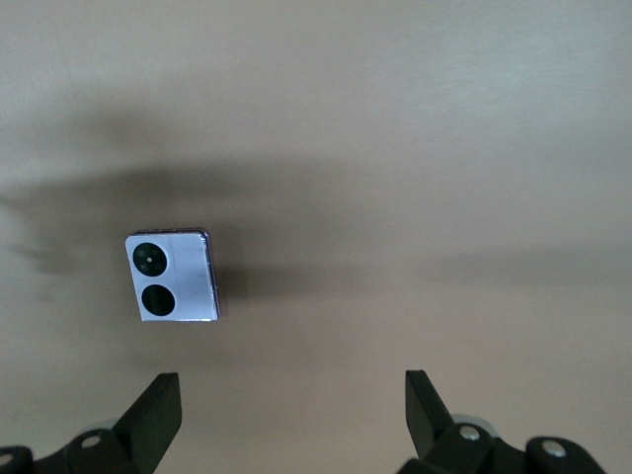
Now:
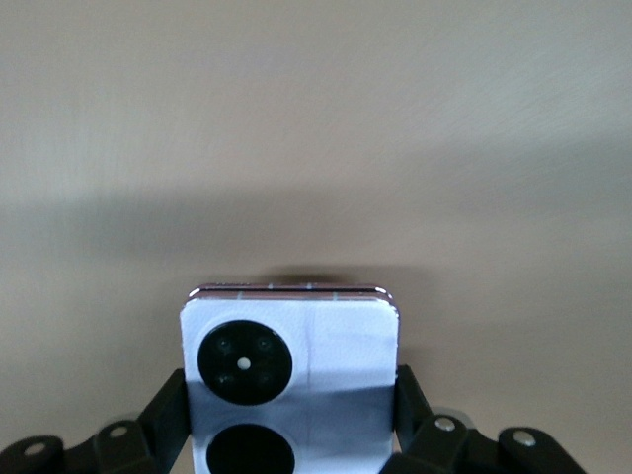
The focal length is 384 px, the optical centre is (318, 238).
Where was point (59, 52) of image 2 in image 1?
[68, 61]
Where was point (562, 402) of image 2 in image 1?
[331, 264]
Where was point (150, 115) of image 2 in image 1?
[115, 97]
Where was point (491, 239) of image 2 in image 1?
[290, 173]
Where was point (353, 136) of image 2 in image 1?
[218, 115]
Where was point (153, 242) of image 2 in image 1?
[118, 166]
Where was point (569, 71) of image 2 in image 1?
[325, 86]
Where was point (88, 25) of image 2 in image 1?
[82, 47]
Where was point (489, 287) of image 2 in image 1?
[290, 199]
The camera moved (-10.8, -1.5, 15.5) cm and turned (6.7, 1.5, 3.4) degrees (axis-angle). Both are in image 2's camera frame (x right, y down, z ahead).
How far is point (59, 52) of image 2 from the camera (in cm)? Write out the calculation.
Match in image 1: (68, 61)
Lens distortion: small
Corrected for the turn = (68, 61) rotated by (-6.7, -1.5, -3.4) degrees = (56, 125)
Parallax in y = 125 - 52 = 73 px
Pixels from centre = 125 - 238 = -113 px
Depth = (focal length × move down - pixels from centre × move ahead) / parallax = (384 × (-1.5) - (-113) × 15.5) / 73 = (-576 - (-1751.5)) / 73 = 1175.5 / 73 = 16.1 cm
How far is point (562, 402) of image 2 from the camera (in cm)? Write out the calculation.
Match in image 1: (331, 264)
Lens distortion: small
Corrected for the turn = (331, 264) rotated by (-6.7, -1.5, -3.4) degrees = (324, 309)
Parallax in x = 324 - 562 = -238 px
Pixels from centre = 324 - 318 = 6 px
Depth = (focal length × move right - pixels from centre × move ahead) / parallax = (384 × (-10.8) - 6 × 15.5) / (-238) = (-4147.2 - 93) / (-238) = -4240.2 / (-238) = 17.8 cm
